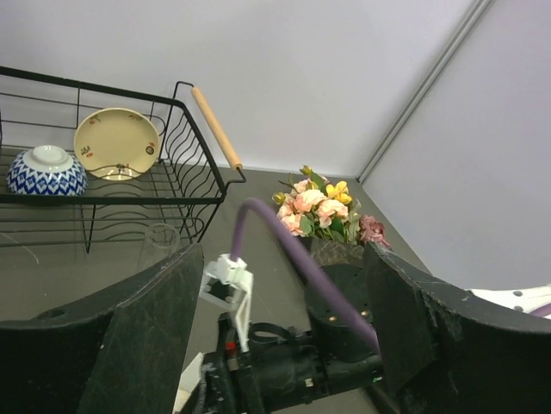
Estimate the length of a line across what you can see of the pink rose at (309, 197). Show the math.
Real span ≈ 7.0 cm
Edges: (295, 208), (319, 191)
Apparent span = √((319 - 295)² + (208 - 191)²) = 29 px
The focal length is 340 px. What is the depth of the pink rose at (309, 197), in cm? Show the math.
Distance = focal length · real span / apparent span = 340 · 7.0 / 29 = 82.1 cm
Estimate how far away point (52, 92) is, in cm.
60.3
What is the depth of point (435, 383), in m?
0.079
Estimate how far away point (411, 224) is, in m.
1.038
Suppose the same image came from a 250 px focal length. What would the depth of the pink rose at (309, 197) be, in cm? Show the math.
Distance = focal length · real span / apparent span = 250 · 7.0 / 29 = 60.3 cm
